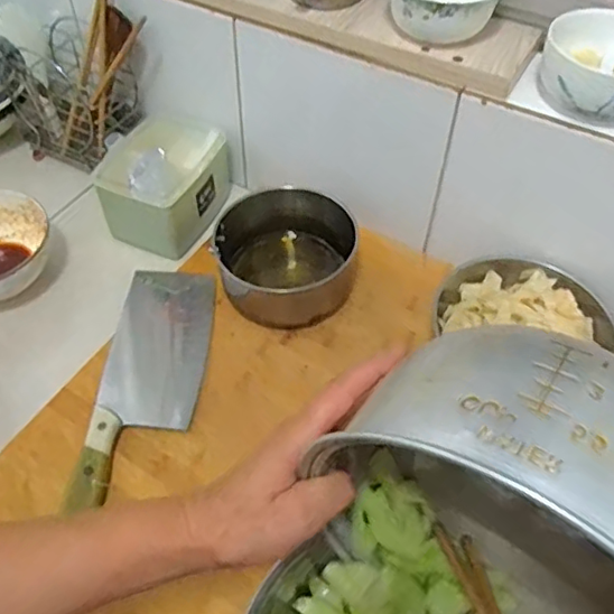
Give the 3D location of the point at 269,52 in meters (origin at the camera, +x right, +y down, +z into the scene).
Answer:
(-0.041, -0.276, 0.676)

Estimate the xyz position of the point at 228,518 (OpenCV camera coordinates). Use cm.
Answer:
(-4.1, 10.8, 34.1)

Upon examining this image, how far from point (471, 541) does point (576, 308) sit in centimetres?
29.3

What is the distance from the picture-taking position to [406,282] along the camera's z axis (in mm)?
727

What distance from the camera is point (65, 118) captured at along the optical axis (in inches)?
32.39

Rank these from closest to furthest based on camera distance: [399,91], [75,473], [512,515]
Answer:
[512,515] → [75,473] → [399,91]

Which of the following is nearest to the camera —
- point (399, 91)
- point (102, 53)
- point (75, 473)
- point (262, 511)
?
point (262, 511)

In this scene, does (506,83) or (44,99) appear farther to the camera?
(44,99)

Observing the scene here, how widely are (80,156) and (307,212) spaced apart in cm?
34.3

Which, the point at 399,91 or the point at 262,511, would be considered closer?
the point at 262,511

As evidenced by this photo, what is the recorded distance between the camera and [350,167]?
0.74 m

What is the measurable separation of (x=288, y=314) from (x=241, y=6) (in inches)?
12.82

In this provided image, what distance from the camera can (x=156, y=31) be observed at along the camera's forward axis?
2.341 ft

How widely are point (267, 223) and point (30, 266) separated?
0.835ft

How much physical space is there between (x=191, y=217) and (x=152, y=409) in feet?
0.87

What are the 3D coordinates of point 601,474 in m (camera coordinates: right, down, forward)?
(0.114, 0.065, 0.260)

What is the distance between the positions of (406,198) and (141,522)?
19.36 inches

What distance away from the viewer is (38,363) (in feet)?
2.28

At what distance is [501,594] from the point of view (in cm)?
40.9

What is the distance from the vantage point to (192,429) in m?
0.59

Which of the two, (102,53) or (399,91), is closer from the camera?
(399,91)

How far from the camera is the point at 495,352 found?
0.31 m

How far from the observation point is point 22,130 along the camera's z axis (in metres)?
0.86
